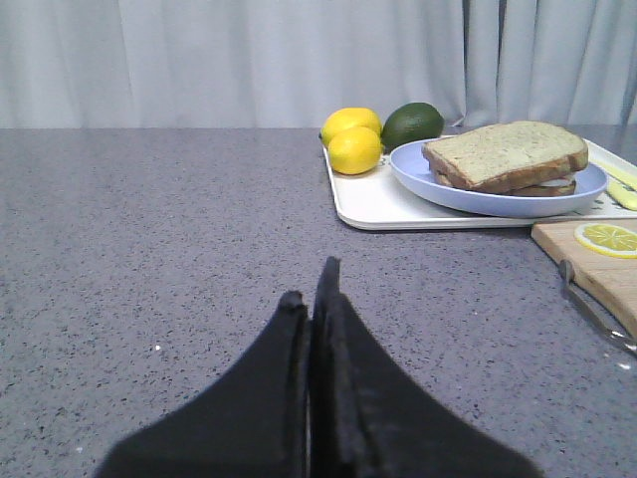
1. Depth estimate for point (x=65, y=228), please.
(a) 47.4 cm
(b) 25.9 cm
a
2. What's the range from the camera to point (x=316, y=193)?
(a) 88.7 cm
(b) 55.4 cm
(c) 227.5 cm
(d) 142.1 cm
b
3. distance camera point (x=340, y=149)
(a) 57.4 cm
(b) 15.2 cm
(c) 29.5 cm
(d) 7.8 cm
a
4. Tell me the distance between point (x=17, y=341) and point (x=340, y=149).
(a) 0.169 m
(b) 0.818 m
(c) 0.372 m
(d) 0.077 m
c
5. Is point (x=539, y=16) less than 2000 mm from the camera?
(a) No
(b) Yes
b
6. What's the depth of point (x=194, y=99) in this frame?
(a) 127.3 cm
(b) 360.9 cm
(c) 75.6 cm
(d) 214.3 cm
c
